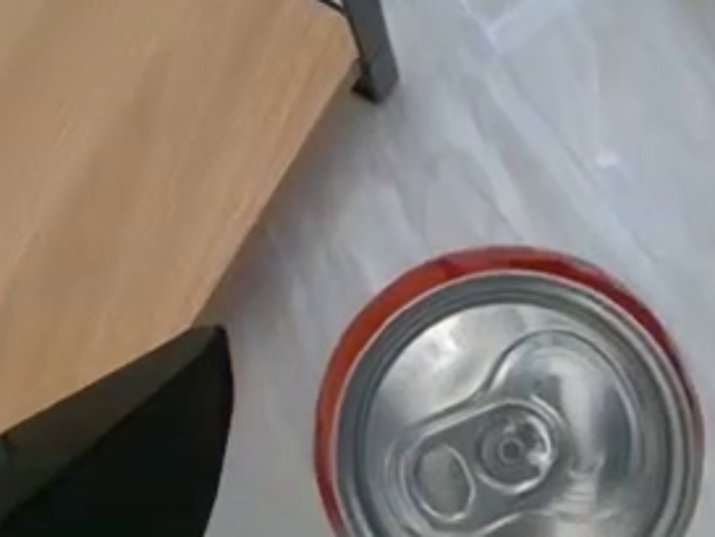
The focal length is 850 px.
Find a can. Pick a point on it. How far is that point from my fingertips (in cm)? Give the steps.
Where the fingertips would meet: pixel (509, 381), depth: about 10.9 cm
Can: pixel (512, 436), depth: about 13.0 cm
Ahead = object depth - fingertip depth = 13.0 - 10.9 = 2.1 cm
Right of the fingertips: about 0.2 cm
Down from the fingertips: about 1.2 cm
Distance = sqrt(ahead^2 + right^2 + down^2) = sqrt(2.1^2 + 0.2^2 + 1.2^2) = 2.4 cm
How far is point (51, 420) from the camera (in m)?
0.078
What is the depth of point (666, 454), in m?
0.131
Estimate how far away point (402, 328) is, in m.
0.133
